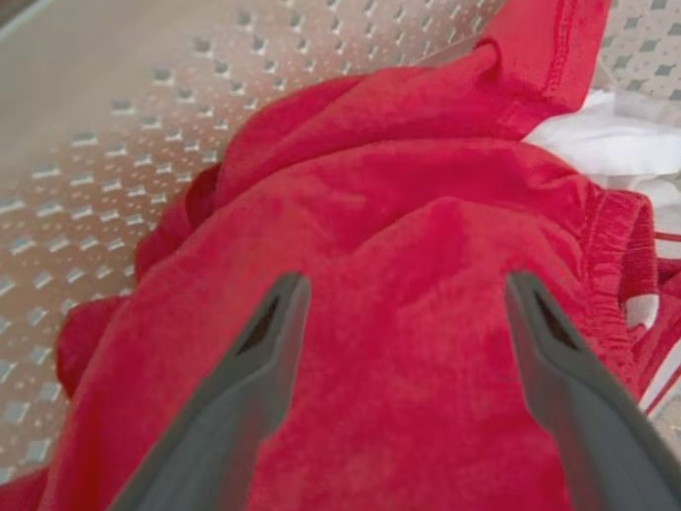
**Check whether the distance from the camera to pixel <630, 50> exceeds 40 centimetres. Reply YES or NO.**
NO.

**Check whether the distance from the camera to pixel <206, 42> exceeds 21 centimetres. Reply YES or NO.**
NO.

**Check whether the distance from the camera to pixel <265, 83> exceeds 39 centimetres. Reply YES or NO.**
NO.

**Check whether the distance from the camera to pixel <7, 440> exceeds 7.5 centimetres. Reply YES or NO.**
YES.

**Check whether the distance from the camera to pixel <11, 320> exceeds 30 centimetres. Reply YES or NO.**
NO.

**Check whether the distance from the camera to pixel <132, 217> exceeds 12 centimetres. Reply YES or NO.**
YES.

